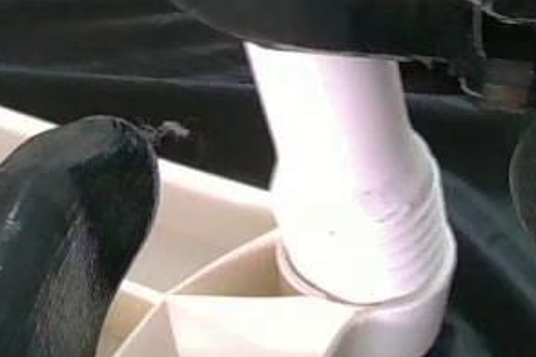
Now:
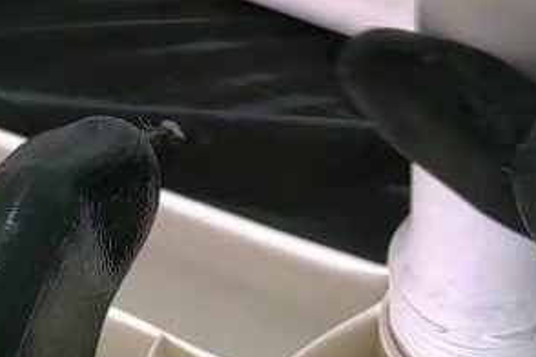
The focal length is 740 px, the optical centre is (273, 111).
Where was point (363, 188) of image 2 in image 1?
hidden
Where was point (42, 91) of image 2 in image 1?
[8, 57]
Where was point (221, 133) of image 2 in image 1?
[184, 100]
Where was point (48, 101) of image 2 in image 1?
[13, 66]
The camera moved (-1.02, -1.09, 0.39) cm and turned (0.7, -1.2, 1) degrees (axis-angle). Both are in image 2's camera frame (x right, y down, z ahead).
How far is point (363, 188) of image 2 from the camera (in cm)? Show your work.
Same point in image 1: hidden, so can't triangulate
Depth by eye ~ 30.1 cm
